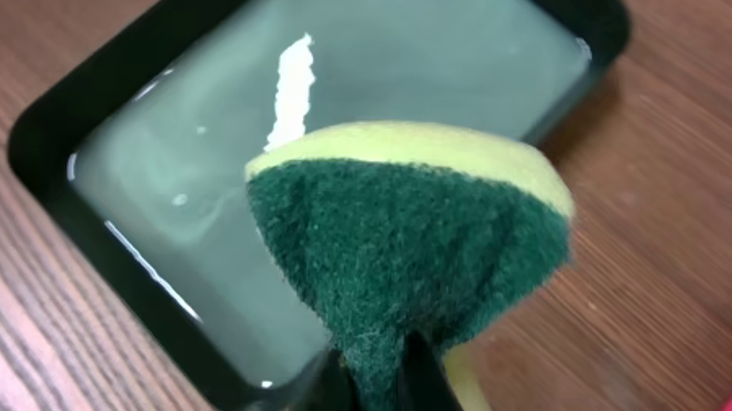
(1) At what distance from the camera does pixel column 657, row 281 appear? [centimetres] Leave out the unit.
Solution: 26
(2) Which one is closer up, pixel column 670, row 369 or pixel column 423, row 247?
Solution: pixel column 423, row 247
(3) I want to know how far pixel column 28, row 369 is from the camera. [centimetres] Leave out the unit.
Solution: 27
